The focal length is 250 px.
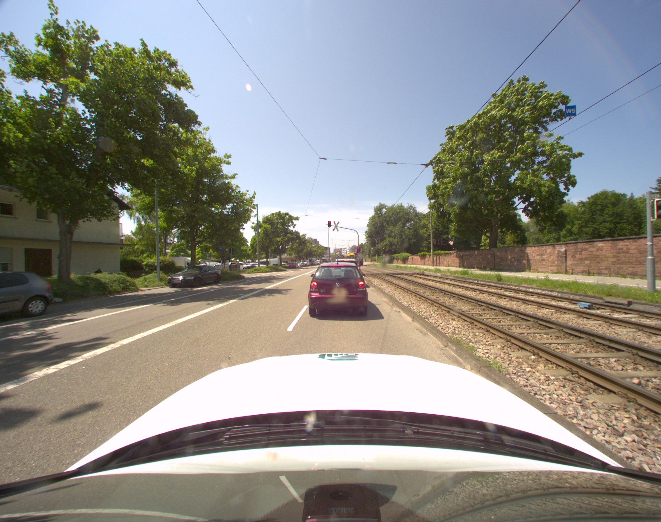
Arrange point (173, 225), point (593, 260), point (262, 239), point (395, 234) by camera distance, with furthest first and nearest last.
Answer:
point (395, 234) > point (262, 239) > point (173, 225) > point (593, 260)

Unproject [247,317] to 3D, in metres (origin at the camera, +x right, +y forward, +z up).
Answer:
(-2.36, 6.66, -1.54)

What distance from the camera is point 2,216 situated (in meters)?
14.9

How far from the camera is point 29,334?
5737 mm

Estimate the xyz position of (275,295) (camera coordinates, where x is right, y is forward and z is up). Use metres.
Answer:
(-2.61, 10.77, -1.55)

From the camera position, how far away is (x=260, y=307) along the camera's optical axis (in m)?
8.10

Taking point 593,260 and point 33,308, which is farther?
point 593,260

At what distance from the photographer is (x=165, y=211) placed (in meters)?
20.1

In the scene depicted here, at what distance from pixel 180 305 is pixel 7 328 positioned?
3.83 m

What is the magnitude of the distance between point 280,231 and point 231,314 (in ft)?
145

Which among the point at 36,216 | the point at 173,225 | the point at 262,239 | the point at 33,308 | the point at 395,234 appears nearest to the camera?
the point at 33,308

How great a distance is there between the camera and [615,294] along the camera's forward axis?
26.1ft

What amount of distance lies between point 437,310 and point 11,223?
2447 centimetres

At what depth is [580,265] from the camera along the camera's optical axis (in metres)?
15.0

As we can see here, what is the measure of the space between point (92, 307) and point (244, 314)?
7.60 metres

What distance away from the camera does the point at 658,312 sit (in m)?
6.03

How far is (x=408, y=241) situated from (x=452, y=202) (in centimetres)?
4416

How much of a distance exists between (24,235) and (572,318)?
27.5m

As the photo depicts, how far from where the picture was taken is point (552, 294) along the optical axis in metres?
9.07

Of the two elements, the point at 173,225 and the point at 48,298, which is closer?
the point at 48,298

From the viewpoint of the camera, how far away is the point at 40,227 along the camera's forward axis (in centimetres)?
1645

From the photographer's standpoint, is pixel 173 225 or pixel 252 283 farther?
pixel 173 225

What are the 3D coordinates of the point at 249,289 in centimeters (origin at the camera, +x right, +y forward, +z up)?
(-470, 1352, -162)
